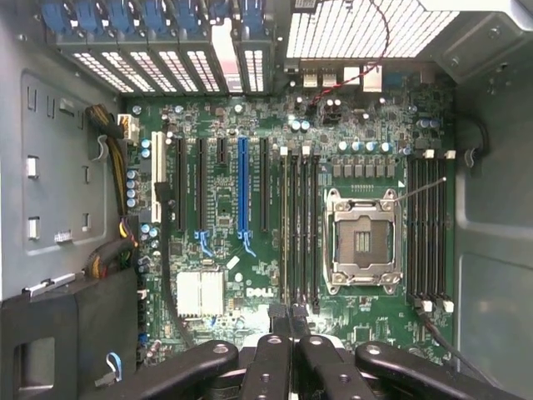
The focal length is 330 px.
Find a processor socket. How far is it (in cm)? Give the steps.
Location: (361, 232)
Edge pixels: (362, 199), (362, 285)
Span in pixels = 285 - 199 = 86 px
True span ≈ 8.4 cm
Distance from the camera = focal length · true span / span in pixels = 330 · 8.4 / 86 = 32.2 cm
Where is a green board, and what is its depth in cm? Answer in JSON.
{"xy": [361, 314], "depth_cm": 32.7}
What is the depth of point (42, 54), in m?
0.215
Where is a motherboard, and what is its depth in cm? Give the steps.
Location: (310, 203)
Edge pixels: (139, 219), (453, 217)
Span in pixels = √((453 - 139)² + (219 - 217)²) = 314 px
True span ≈ 31.2 cm
Distance from the camera = focal length · true span / span in pixels = 330 · 31.2 / 314 = 32.8 cm
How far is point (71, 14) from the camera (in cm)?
20.4
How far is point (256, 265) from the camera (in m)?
0.327
